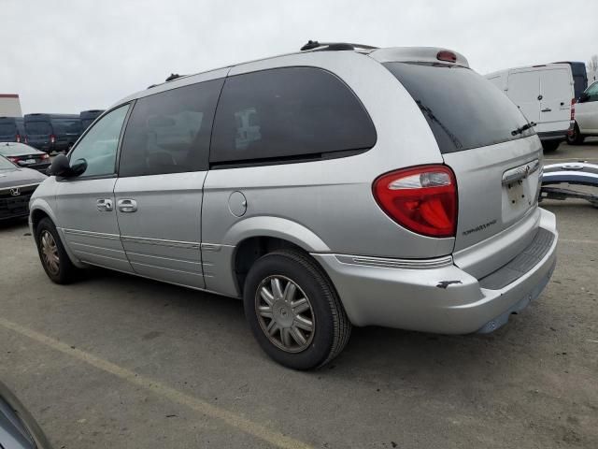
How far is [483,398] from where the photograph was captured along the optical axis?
2.42m

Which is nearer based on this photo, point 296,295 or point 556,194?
point 296,295

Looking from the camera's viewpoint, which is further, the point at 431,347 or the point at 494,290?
the point at 431,347

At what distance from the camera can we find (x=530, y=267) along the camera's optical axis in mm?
2555

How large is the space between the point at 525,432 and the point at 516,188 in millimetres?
1276

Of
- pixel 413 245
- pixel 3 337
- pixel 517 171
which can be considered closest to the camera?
pixel 413 245

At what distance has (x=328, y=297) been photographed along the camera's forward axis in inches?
98.3

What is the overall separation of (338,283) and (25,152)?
1236 cm

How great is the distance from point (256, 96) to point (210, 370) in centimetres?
171

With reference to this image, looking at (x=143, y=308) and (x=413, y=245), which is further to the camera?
(x=143, y=308)

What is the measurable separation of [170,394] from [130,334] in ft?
3.31

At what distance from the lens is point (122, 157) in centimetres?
370

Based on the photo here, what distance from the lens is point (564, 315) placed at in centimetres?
323

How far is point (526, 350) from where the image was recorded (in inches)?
112

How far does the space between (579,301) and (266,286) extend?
7.73 feet

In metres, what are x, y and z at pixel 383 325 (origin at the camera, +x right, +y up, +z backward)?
(0.44, -0.52, -2.44)

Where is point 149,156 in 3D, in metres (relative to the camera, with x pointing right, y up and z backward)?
(-1.11, 0.50, -3.47)

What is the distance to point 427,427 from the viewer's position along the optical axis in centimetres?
222

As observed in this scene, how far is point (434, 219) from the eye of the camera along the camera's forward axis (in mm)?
2154

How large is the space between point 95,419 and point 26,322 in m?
1.86

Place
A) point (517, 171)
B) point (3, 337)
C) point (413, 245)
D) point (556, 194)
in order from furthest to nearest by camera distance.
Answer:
point (556, 194) → point (3, 337) → point (517, 171) → point (413, 245)

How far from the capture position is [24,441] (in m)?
1.43

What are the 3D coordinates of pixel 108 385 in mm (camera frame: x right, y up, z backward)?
(-1141, -967, -2801)
